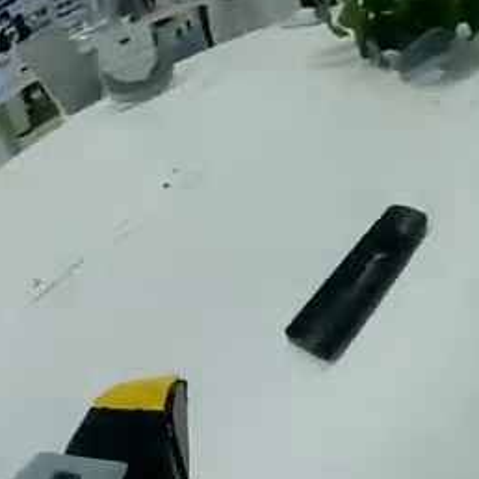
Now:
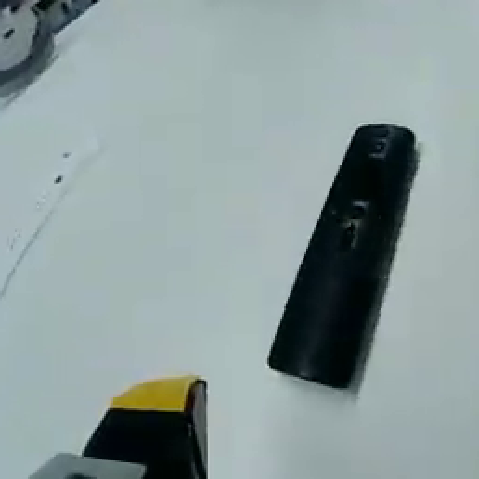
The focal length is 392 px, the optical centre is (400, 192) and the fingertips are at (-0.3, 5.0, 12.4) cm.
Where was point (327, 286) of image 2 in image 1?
[339, 297]
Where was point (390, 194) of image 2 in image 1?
[399, 253]
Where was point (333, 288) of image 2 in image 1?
[342, 299]
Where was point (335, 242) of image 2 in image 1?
[352, 273]
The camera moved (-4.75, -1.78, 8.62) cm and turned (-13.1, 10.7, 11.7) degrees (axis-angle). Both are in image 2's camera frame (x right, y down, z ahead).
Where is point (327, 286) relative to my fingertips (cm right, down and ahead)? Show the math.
Same point in image 1: (339, 297)
Lens distortion: small
Corrected for the turn = (339, 297) rotated by (13.1, -10.7, -11.7) degrees = (279, 225)
Parallax in y = 225 - 286 = -61 px
Pixels from centre = 225 - 192 = 33 px
Depth = (focal length * move down - pixels from centre * move ahead) / parallax = (392 * (-1.78) - 33 * 8.62) / (-61) = (-697.76 - 284.46) / (-61) = -982.22 / (-61) = 16.1 cm
Right of the camera ~ -3.1 cm
Down from the camera ~ 4.0 cm
Offset = (right, down, depth) - fingertips = (-3.1, 4.0, 16.1) - (-0.3, 5.0, 12.4) = (-2.8, -1.0, 3.7) cm
Would the fingertips close on that exact spot? no
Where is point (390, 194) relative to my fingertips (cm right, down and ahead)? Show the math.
Same point in image 1: (399, 253)
Lens distortion: small
Corrected for the turn = (399, 253) rotated by (13.1, -10.7, -11.7) degrees = (329, 170)
Parallax in x = 329 - 390 = -61 px
Pixels from centre = 329 - 400 = -71 px
Depth = (focal length * move right - pixels from centre * move ahead) / parallax = (392 * (-4.75) - (-71) * 8.62) / (-61) = (-1862 - (-612.02)) / (-61) = -1249.98 / (-61) = 20.5 cm
Right of the camera = (x - centre x) * depth / focal length = (390 - 400) * 20.5 / 392 = -0.5 cm
Down from the camera = (y - centre y) * depth / focal length = (194 - 192) * 20.5 / 392 = 0.1 cm
Offset = (right, down, depth) - fingertips = (-0.5, 0.1, 20.5) - (-0.3, 5.0, 12.4) = (-0.2, -4.9, 8.1) cm
Would the fingertips close on that exact spot? no
